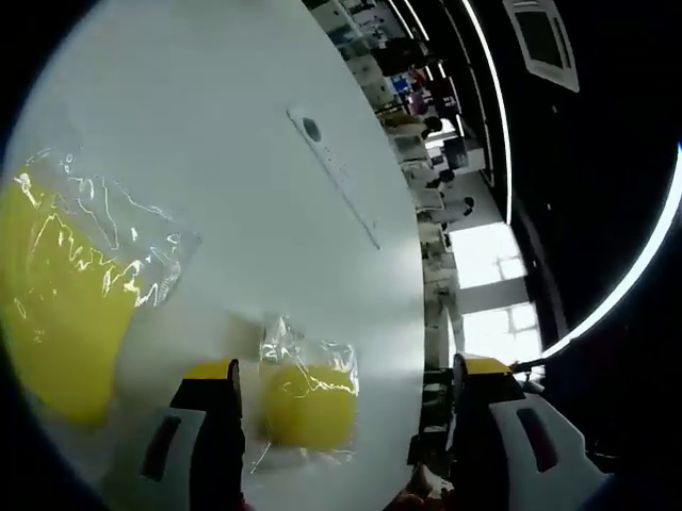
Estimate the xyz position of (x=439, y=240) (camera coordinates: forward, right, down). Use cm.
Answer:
(464.0, 206.2, -33.3)

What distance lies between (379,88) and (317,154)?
275.4cm

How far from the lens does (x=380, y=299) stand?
38.6cm

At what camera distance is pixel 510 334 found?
3.635 metres

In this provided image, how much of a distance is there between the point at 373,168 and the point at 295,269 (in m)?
0.406

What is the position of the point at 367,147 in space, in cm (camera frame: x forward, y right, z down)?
(51.5, 5.4, -26.8)

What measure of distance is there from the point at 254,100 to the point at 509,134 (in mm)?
4691

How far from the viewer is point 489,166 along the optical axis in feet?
17.395

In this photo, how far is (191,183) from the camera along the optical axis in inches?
4.75

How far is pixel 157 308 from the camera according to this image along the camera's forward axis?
89 millimetres

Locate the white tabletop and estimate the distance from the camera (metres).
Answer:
(244, 192), 0.164 metres

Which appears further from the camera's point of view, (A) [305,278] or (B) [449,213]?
(B) [449,213]

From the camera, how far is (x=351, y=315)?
0.283 m

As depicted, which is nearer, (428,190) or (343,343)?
(343,343)

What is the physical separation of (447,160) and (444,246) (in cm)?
204.5

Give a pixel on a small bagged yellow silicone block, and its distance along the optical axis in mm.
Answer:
(307, 402), 129 mm

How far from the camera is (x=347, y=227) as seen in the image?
324 millimetres

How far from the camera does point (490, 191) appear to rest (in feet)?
18.077

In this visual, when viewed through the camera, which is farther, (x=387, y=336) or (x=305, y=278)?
(x=387, y=336)
